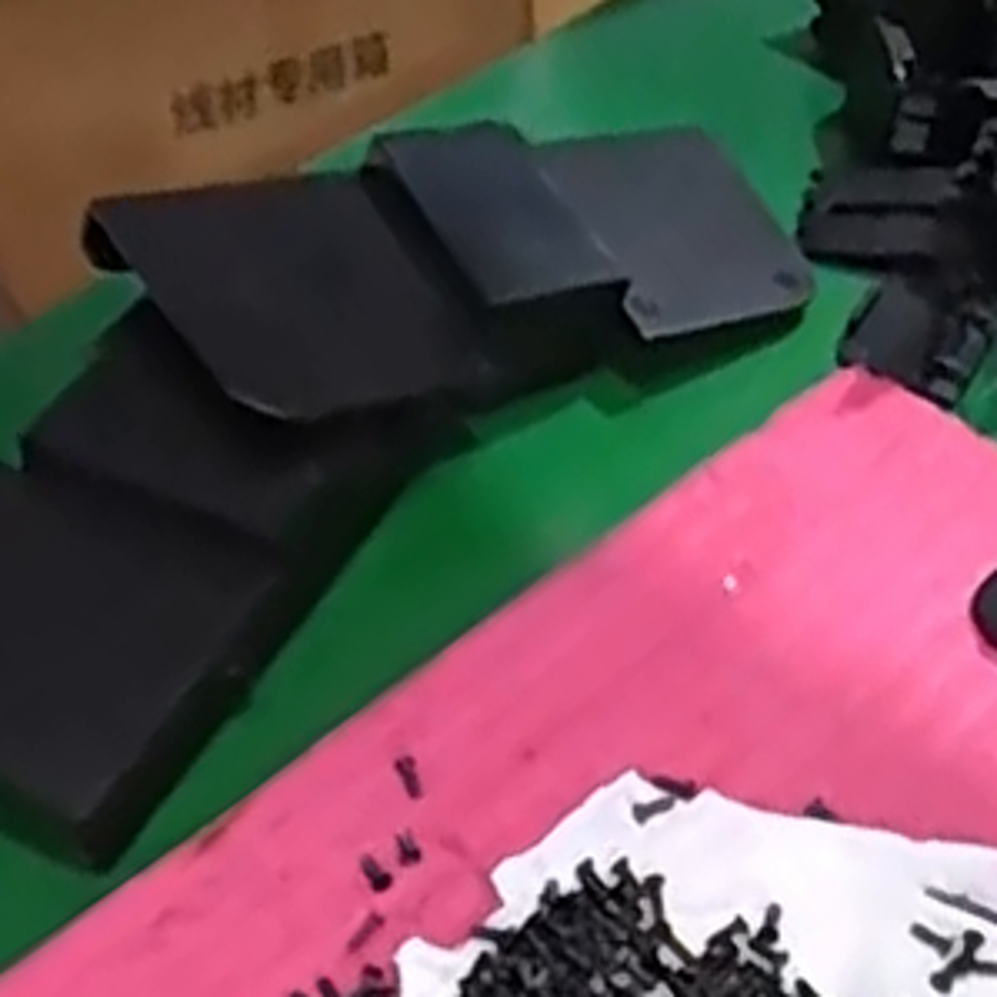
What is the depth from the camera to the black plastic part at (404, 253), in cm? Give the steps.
Edge pixels: (169, 322), (753, 189)
Actual size across the line of sight ~ 14.0 cm
Apparent size = sqrt((753 - 169)**2 + (322 - 189)**2) = 599 px
Focal length ~ 1890 px
Depth = focal length * actual size / apparent size = 1890 * 14.0 / 599 = 44.2 cm
